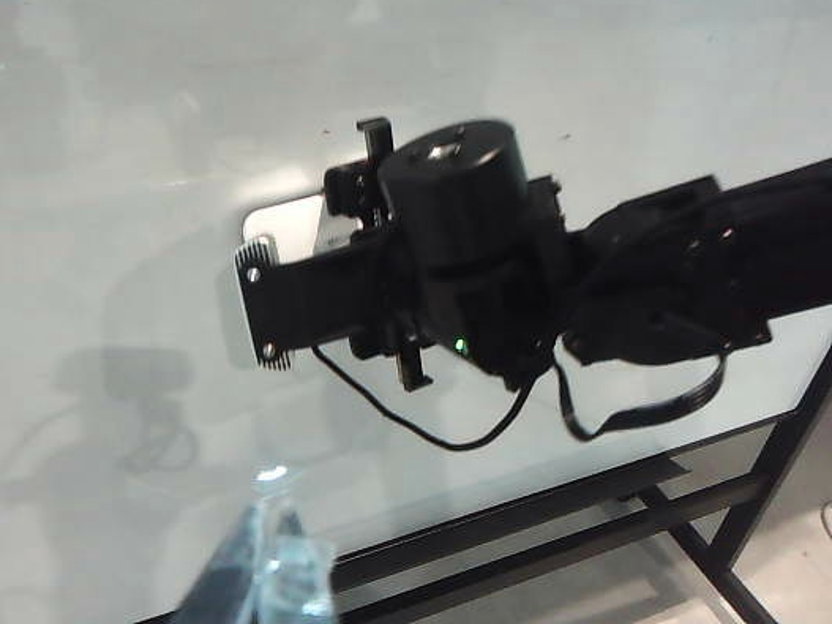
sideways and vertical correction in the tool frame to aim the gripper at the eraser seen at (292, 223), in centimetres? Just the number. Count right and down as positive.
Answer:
[-2.9, 15.7]
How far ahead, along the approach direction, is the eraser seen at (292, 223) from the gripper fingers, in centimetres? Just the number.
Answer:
39.7
